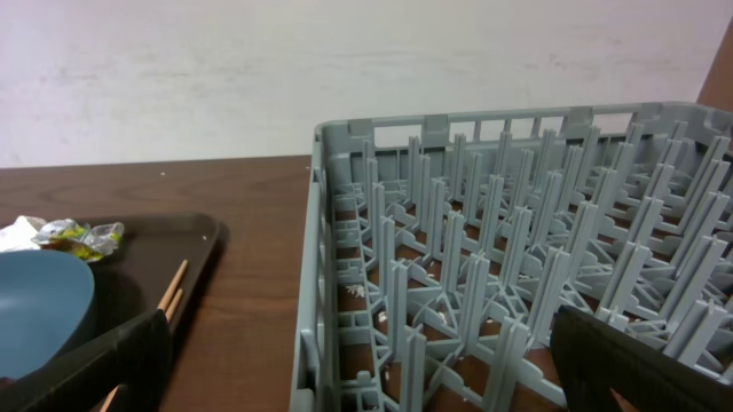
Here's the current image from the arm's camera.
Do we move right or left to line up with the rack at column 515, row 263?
right

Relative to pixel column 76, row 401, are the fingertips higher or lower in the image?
higher

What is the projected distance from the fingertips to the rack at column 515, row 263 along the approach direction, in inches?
7.3 inches

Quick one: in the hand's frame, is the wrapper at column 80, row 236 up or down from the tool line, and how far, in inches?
down: 3.9 inches

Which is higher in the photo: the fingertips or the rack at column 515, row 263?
the rack at column 515, row 263

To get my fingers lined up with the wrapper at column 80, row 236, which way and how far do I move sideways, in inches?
left: 10.5 inches

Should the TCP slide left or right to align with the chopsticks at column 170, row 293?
left

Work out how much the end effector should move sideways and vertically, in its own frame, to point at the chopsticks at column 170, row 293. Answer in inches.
left: 7.0 inches; down: 5.6 inches

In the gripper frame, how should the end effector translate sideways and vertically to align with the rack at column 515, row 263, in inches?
right: 4.9 inches; down: 3.9 inches

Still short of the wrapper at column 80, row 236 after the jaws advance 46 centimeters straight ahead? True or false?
false

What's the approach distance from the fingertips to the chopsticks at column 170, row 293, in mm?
199 millimeters

